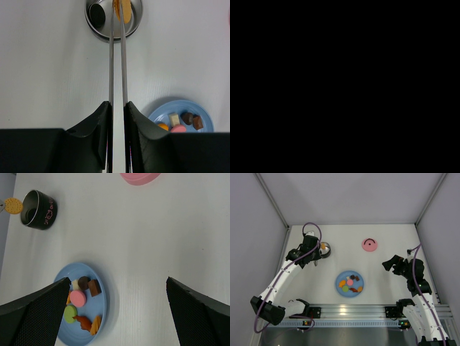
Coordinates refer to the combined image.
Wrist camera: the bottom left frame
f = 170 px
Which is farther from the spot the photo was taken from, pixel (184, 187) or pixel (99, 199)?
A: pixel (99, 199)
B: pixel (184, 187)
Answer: A: pixel (99, 199)
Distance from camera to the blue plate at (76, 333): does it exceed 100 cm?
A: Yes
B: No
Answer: B: No
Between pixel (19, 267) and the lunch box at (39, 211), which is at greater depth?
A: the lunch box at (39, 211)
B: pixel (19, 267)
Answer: B: pixel (19, 267)
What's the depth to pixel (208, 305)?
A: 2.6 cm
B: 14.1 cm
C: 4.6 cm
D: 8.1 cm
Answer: D: 8.1 cm
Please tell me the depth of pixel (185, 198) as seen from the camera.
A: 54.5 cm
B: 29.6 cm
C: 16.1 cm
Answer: B: 29.6 cm
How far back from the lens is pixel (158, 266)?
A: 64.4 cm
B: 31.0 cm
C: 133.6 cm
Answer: B: 31.0 cm
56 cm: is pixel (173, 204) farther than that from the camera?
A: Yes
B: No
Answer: B: No
